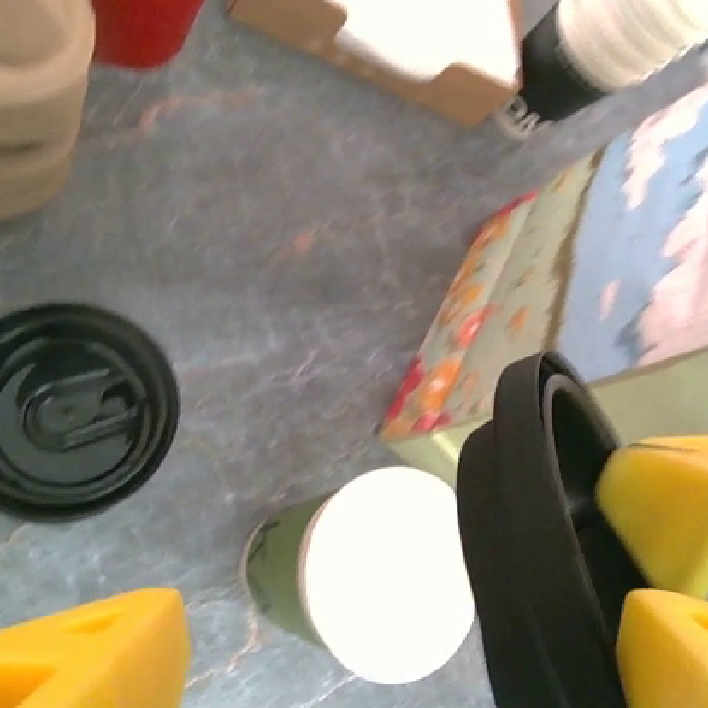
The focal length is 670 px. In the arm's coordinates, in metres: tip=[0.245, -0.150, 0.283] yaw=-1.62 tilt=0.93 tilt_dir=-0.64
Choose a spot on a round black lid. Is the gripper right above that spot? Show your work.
Round black lid: at (531, 609)
Going straight down, the gripper lands at: (56, 581)
Error right in the image ≈ 0.029 m
Error up in the image ≈ -0.001 m
Image right, in the arm's axes = (cos(yaw), sin(yaw)) = (cos(-1.62), sin(-1.62)) = (-0.049, -0.999)
Image up, in the arm's axes = (-sin(yaw), cos(yaw)) = (0.999, -0.049)
Move = error right × image right + error up × image up = 0.029 × (-0.049, -0.999) + (-0.001) × (0.999, -0.049) = (-0.002, -0.029) m
New position = tip + move = (0.245, -0.150) + (-0.002, -0.029) = (0.243, -0.179) m
Distance to move = √((-0.002)² + (-0.029)²) = 0.029 m
Lined up (within 0.02 m)? 0.029 ≥ 0.02, so no
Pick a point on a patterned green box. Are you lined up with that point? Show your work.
Patterned green box: at (522, 301)
Going straight down, the gripper lands at: (56, 581)
Error right in the image ≈ 0.202 m
Error up in the image ≈ 0.145 m
Image right, in the arm's axes = (cos(yaw), sin(yaw)) = (cos(-1.62), sin(-1.62)) = (-0.049, -0.999)
Image up, in the arm's axes = (-sin(yaw), cos(yaw)) = (0.999, -0.049)
Move = error right × image right + error up × image up = 0.202 × (-0.049, -0.999) + 0.145 × (0.999, -0.049) = (0.135, -0.209) m
New position = tip + move = (0.245, -0.150) + (0.135, -0.209) = (0.380, -0.359) m
Distance to move = √(0.135² + (-0.209)²) = 0.249 m
Lined up (within 0.02 m)? 0.249 ≥ 0.02, so no
